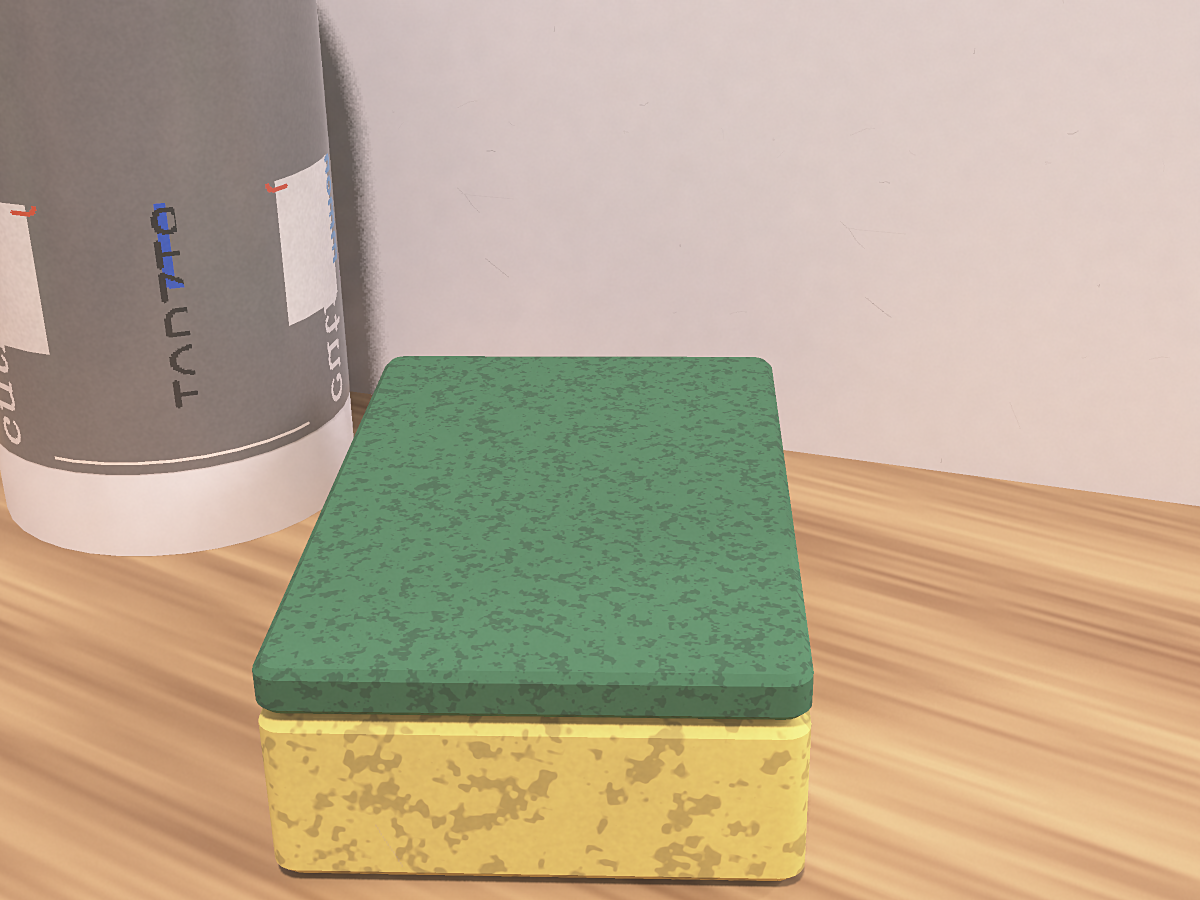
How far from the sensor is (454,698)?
181 millimetres

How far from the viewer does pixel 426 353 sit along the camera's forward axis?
1.057 ft

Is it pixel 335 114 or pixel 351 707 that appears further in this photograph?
pixel 335 114

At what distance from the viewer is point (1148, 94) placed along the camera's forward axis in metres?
0.26

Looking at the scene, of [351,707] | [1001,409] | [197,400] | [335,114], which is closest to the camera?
[351,707]

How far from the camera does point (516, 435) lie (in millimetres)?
239

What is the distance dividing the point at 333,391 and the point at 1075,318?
0.13 metres

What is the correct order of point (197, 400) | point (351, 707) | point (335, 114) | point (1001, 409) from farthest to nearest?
point (335, 114)
point (1001, 409)
point (197, 400)
point (351, 707)

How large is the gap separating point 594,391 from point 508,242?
0.205 ft

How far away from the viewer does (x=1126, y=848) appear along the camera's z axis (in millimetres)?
197

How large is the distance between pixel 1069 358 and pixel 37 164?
170mm

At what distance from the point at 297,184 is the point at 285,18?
0.085ft

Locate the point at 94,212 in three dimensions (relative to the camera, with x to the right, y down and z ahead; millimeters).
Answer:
(-76, -36, 244)

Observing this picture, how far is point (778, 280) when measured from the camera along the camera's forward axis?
0.29 m

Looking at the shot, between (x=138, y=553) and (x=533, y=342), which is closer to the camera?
(x=138, y=553)

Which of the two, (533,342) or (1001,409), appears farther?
(533,342)

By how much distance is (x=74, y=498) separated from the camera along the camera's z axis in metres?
0.27

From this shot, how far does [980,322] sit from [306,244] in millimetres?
115

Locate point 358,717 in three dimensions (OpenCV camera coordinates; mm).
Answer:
(-27, 30, 185)

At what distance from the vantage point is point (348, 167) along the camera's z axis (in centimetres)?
31.1

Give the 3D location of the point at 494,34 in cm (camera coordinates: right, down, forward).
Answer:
(-1.9, -7.4, 29.0)

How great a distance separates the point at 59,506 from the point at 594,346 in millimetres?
101

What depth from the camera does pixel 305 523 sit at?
27.9cm
